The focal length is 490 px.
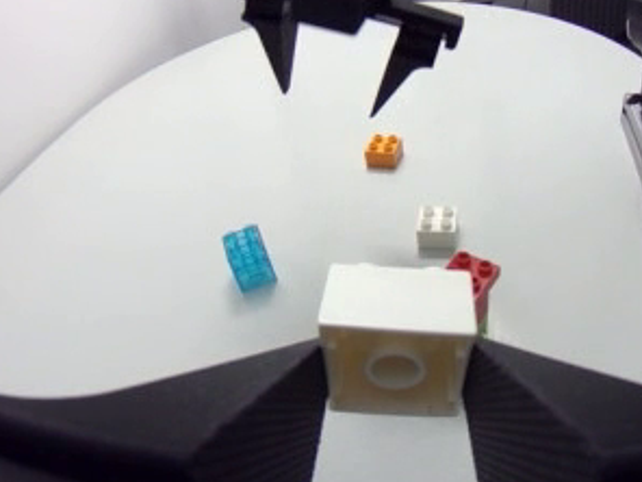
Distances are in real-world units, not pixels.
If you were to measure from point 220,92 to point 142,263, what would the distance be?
38.5 cm

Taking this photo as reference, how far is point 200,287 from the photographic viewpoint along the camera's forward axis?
1.376 ft

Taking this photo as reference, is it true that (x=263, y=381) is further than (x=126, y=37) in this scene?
No

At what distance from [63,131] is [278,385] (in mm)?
914

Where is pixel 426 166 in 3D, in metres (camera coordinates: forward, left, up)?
(0.485, -0.106, 0.075)

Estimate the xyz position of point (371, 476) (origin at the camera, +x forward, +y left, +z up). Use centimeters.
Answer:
(26.6, -2.6, -13.9)

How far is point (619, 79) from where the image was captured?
1.812 ft

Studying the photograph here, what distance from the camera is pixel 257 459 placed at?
0.201 feet

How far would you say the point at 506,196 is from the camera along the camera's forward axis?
16.67 inches

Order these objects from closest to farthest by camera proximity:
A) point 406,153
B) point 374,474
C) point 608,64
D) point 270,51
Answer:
point 374,474 < point 270,51 < point 406,153 < point 608,64

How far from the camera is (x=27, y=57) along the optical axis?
703mm

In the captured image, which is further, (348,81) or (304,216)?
(348,81)

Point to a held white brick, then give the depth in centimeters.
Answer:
[397, 339], 9.4 centimeters

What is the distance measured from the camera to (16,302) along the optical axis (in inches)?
18.05

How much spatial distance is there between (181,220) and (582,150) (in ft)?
1.394

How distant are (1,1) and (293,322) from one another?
72.9 centimetres

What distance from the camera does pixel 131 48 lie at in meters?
0.949

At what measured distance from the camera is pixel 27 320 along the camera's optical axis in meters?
0.434
